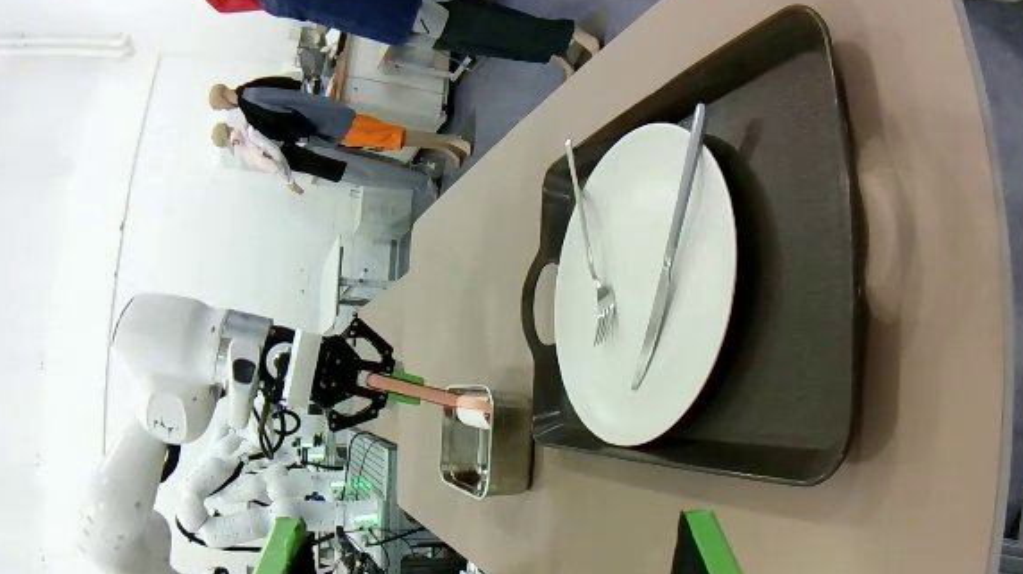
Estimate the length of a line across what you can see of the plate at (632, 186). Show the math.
True span ≈ 25.4 cm
Edge pixels: (622, 443), (668, 125)
Span in the image = sqrt((668 - 622)^2 + (443 - 125)^2) = 321 px
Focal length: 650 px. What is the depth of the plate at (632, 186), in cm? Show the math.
Depth = focal length * true span / span in the image = 650 * 25.4 / 321 = 51.4 cm
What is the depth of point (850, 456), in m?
0.33
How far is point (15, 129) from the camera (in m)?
4.32
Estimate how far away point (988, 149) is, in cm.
24.6
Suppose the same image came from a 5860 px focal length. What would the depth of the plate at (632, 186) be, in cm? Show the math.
Depth = focal length * true span / span in the image = 5860 * 25.4 / 321 = 463.7 cm
